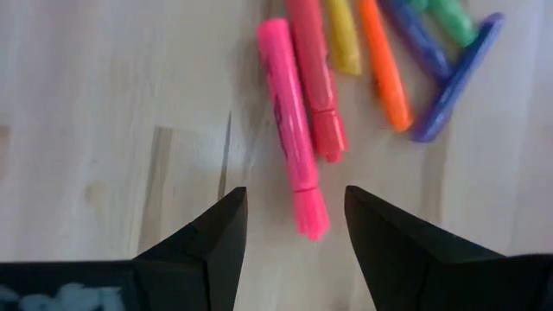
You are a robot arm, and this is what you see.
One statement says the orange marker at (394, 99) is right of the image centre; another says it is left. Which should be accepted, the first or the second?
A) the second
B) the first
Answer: B)
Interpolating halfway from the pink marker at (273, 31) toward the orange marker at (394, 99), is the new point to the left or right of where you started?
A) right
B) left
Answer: A)
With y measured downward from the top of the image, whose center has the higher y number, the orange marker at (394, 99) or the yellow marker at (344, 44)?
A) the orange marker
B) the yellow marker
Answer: A)
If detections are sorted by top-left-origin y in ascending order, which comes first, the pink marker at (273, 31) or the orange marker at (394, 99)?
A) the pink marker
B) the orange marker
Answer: A)
